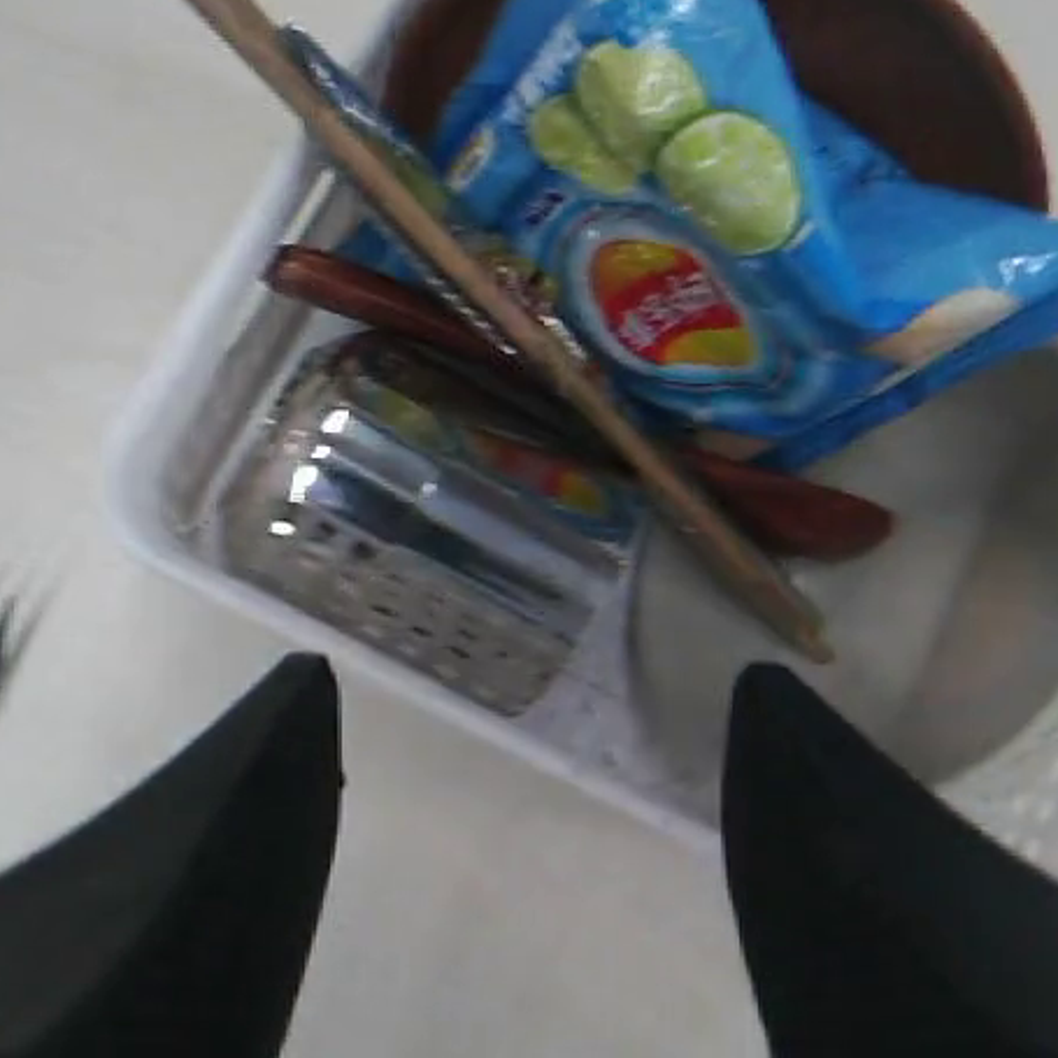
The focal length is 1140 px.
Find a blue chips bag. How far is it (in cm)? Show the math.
Position in the image: (717, 222)
Opposite edges: (489, 44), (956, 378)
Apparent size = √((956 − 489)² + (378 − 44)²) = 574 px
Real size ≈ 10.7 cm
Depth = focal length × real size ÷ apparent size = 1140 × 10.7 ÷ 574 = 21.3 cm
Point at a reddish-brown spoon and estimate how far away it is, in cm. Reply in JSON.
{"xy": [789, 510], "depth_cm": 28.0}
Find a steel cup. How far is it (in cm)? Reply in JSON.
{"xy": [426, 524], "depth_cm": 24.4}
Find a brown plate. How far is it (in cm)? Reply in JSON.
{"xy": [880, 59], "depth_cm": 21.7}
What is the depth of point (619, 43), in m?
0.190
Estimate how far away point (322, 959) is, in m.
0.283
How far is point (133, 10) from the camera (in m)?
0.311
